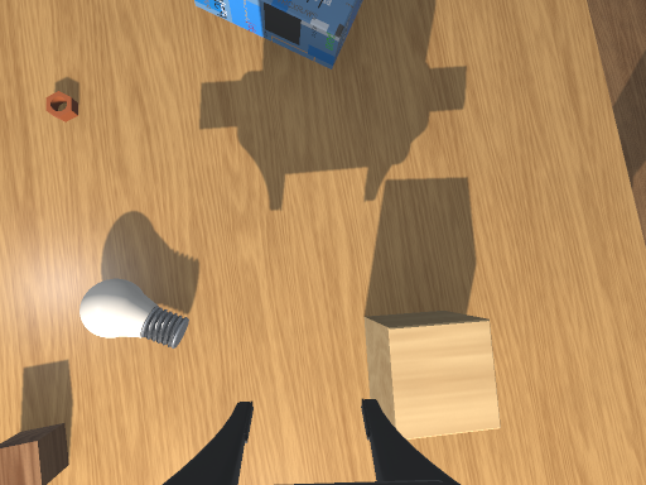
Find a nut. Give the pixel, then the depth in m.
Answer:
(59, 100), 0.199 m

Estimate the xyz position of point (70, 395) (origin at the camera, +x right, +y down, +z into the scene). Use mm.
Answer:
(-132, 80, 188)

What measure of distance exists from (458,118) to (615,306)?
6.11 inches

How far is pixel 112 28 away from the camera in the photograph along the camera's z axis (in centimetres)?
21.0

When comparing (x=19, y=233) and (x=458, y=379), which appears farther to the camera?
(x=19, y=233)

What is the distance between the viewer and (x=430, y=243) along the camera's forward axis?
21.9 centimetres

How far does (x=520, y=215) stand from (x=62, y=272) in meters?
0.269

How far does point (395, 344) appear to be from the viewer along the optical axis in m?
0.161

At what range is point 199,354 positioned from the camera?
0.198 m

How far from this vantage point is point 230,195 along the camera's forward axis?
0.208m

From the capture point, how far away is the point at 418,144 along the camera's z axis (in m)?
0.225

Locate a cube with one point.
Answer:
(433, 373)

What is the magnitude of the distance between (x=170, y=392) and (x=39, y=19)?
0.729 feet

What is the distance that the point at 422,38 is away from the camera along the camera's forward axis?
0.232 metres

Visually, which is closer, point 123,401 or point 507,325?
point 123,401

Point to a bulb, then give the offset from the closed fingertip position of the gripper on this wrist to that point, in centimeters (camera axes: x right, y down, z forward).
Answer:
[129,313], offset (-8.6, -3.1, 2.7)

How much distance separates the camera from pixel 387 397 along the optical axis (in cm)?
16.8

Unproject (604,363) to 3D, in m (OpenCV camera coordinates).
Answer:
(0.175, 0.075, 0.224)

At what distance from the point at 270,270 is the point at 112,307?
0.260 feet

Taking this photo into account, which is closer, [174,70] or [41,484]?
[41,484]
